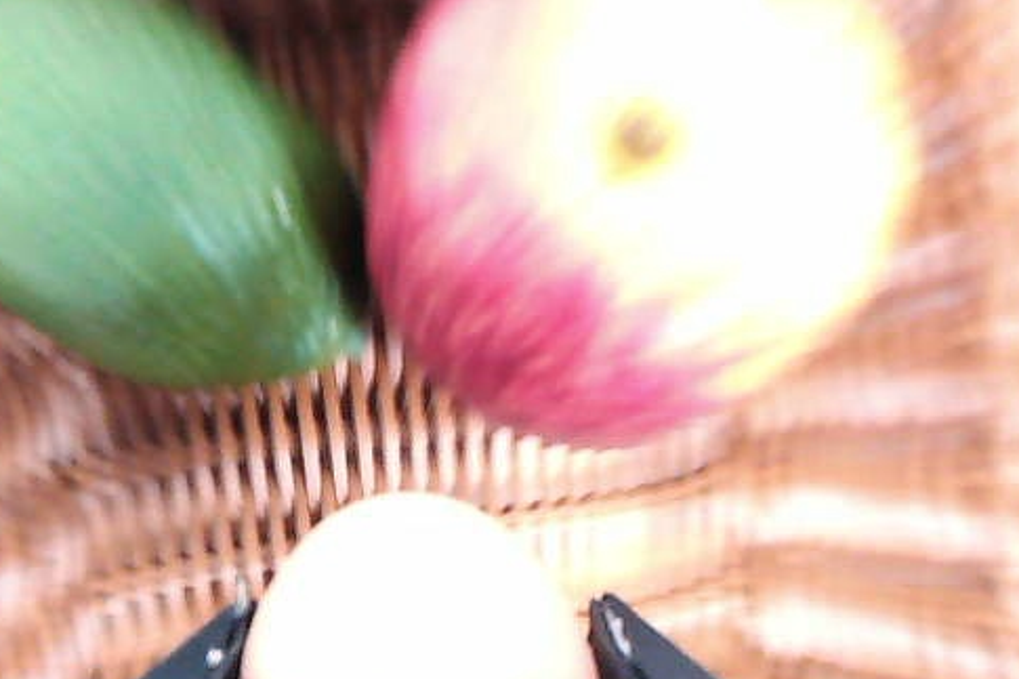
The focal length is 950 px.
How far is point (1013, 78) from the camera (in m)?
0.132
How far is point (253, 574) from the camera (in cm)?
18.4
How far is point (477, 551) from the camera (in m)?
0.106
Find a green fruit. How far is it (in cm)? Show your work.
Pixel: (49, 125)
Edge pixels: (13, 310), (200, 26)
Size in pixels = √((200 − 13)² + (310 − 26)²) = 340 px
Real size ≈ 4.8 cm
Distance = focal length × real size / size in pixels = 950 × 4.8 / 340 = 13.4 cm
